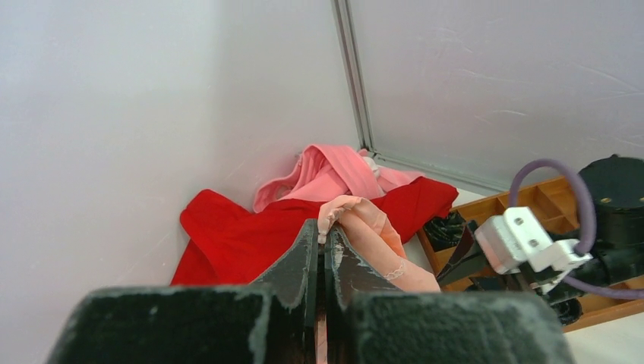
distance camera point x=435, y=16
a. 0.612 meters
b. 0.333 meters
a
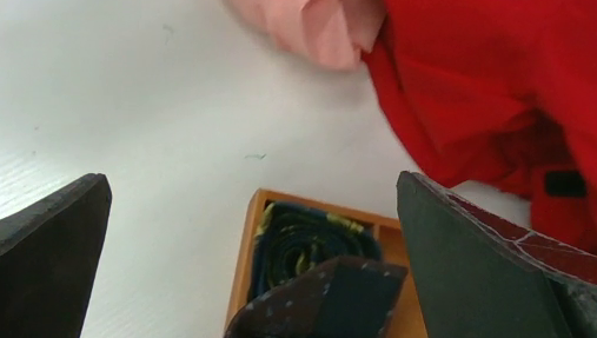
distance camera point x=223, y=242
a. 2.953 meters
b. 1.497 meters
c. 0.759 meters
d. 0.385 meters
d
